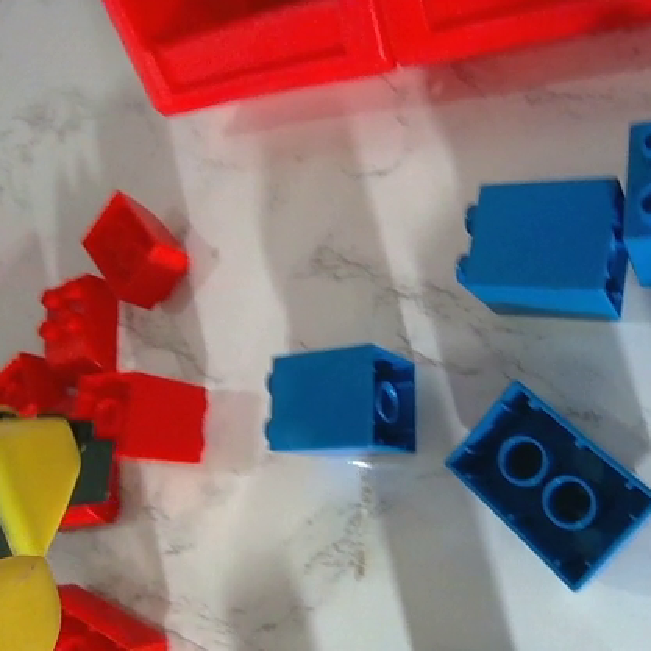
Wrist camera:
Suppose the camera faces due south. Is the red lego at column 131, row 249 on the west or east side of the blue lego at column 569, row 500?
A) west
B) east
B
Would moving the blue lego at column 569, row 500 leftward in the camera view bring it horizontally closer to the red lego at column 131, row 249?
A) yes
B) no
A
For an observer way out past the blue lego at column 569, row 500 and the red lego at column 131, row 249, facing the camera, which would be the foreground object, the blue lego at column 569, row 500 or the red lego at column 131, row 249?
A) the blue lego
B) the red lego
B
